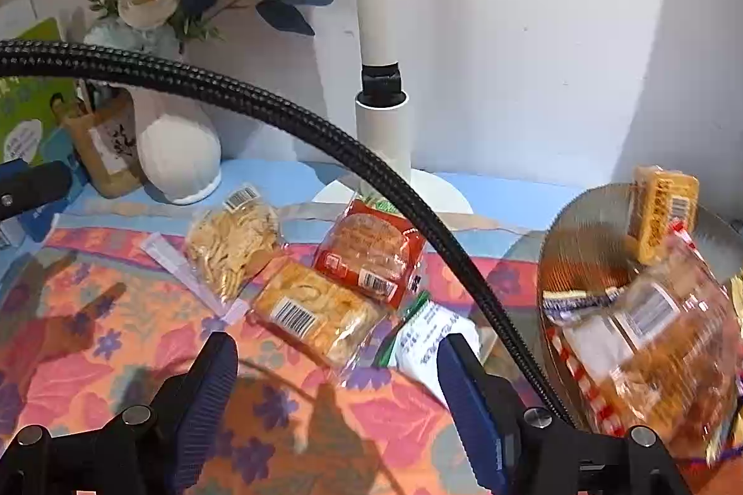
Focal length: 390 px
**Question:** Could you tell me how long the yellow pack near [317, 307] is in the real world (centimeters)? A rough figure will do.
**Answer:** approximately 8 cm

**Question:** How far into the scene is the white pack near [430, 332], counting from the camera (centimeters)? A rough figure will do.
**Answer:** approximately 25 cm

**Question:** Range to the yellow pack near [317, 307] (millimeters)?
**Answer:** approximately 256 mm

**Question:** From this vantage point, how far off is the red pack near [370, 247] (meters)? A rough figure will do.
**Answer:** approximately 0.28 m

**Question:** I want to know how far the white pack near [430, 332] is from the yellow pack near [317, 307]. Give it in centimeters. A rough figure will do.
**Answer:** approximately 8 cm

